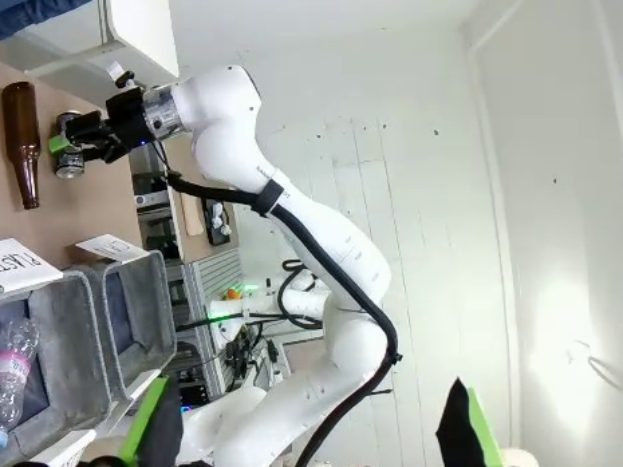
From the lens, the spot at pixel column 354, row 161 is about 10.5 feet away.
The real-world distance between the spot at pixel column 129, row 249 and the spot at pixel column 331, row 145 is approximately 8.2 feet.
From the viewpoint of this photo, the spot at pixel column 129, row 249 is 2.8 feet away.
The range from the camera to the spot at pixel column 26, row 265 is 1.7 feet.
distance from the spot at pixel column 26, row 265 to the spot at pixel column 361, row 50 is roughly 9.9 feet
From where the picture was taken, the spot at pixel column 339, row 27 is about 9.8 feet away.
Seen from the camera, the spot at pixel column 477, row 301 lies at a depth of 10.2 feet.
